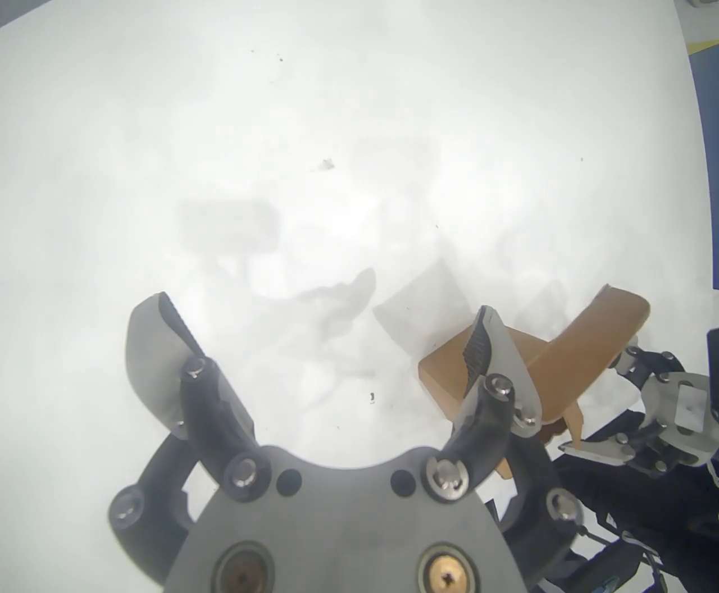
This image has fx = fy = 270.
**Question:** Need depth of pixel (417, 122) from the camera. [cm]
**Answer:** 22.0 centimeters.

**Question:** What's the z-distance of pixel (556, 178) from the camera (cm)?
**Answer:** 25.4 centimeters.

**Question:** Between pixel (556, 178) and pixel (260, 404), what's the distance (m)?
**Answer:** 0.353 meters.

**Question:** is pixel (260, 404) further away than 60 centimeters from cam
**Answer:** No.

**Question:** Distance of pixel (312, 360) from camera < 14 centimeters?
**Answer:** No.

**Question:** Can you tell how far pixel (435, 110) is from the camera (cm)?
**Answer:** 22.0 centimeters.

